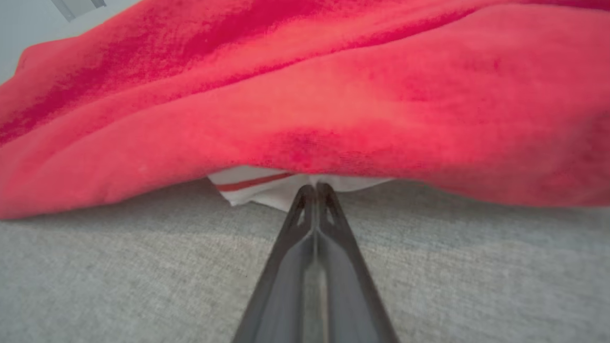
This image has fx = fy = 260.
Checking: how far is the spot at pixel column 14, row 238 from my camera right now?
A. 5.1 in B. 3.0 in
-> A
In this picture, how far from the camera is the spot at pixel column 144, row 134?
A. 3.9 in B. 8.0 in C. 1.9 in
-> A
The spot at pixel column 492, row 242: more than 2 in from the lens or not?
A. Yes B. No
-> A
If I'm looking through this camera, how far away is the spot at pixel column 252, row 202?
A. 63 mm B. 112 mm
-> B
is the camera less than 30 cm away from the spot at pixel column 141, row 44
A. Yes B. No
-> A
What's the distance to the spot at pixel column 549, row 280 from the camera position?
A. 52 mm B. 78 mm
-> B
